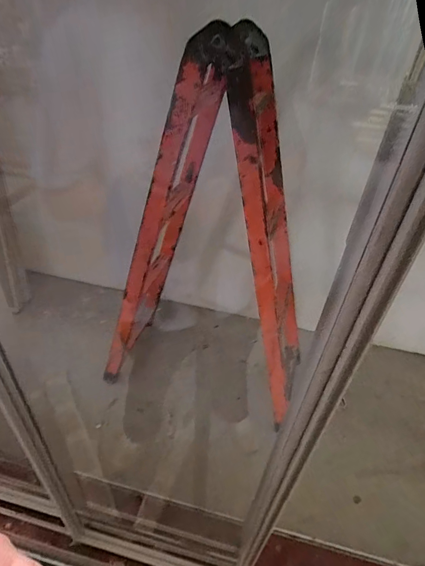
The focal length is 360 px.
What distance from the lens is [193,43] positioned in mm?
793

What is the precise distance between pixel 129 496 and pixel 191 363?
26.11 inches

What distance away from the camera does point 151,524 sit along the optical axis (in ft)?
3.745

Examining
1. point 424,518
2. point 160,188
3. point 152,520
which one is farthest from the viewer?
point 424,518

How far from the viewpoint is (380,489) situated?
54.19 inches

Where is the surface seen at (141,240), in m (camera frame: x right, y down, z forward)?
(-0.232, -0.140, 1.172)

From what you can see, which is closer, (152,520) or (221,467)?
(152,520)

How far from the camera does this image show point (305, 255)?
1.943 metres

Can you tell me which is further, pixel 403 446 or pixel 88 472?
pixel 403 446

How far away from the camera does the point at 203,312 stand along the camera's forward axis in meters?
2.143

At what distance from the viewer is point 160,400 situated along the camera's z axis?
160.7cm

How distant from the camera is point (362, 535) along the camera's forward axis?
1280mm

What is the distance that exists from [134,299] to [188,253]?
2.121 ft

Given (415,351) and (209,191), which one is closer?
(209,191)

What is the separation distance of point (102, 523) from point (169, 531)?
211mm

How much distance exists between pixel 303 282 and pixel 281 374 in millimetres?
811

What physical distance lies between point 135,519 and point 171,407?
19.21 inches

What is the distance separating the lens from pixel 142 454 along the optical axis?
137.7 cm

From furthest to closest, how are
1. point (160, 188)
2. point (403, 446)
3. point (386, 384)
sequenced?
point (386, 384)
point (403, 446)
point (160, 188)

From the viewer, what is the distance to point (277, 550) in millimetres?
1087

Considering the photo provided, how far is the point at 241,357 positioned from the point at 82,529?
940 millimetres

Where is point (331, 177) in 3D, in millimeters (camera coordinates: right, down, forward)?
(572, -503, 1715)

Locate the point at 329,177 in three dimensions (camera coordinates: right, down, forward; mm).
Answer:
(560, -504, 1718)
